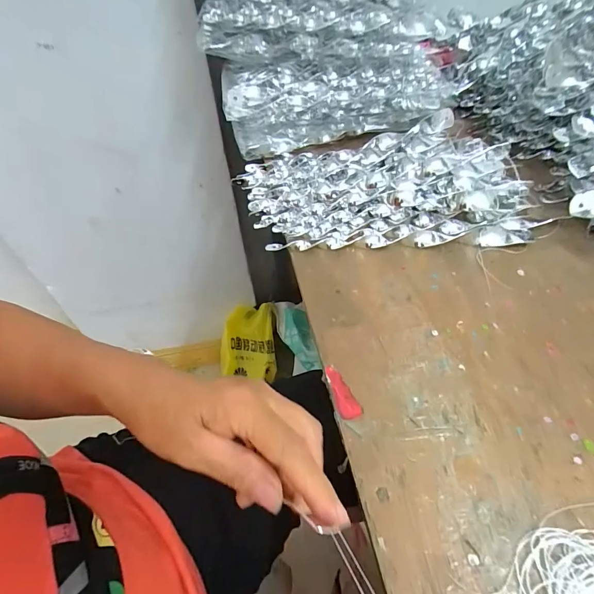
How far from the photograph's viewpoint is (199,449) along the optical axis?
0.669 ft

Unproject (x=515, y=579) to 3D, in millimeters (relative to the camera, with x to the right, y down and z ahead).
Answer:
(130, 168, 220)

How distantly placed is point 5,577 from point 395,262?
37.3cm

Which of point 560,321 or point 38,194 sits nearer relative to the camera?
point 560,321

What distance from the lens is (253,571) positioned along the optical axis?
15.24 inches

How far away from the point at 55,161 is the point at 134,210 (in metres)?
0.15

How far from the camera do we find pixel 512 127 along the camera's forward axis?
21.41 inches

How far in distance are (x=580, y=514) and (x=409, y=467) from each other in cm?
10.9

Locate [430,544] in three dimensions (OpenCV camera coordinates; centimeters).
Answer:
(8.4, 15.6, 23.3)

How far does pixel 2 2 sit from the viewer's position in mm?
470

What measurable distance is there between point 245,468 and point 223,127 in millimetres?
546

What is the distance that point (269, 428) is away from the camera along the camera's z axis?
0.20 meters

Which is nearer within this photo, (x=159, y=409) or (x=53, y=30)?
(x=159, y=409)

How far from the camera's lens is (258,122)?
1.676 ft

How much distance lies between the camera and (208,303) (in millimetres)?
924

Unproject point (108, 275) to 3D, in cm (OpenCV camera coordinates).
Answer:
(-42.0, -4.9, 82.2)

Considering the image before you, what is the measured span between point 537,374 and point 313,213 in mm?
269

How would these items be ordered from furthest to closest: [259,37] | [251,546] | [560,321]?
[259,37]
[251,546]
[560,321]

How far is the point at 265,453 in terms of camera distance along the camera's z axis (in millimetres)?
197

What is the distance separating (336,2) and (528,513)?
1.820ft

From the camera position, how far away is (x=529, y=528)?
23.6 cm

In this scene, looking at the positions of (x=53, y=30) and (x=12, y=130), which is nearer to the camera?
(x=53, y=30)

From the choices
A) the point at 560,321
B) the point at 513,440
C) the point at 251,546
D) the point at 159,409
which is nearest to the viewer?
the point at 159,409
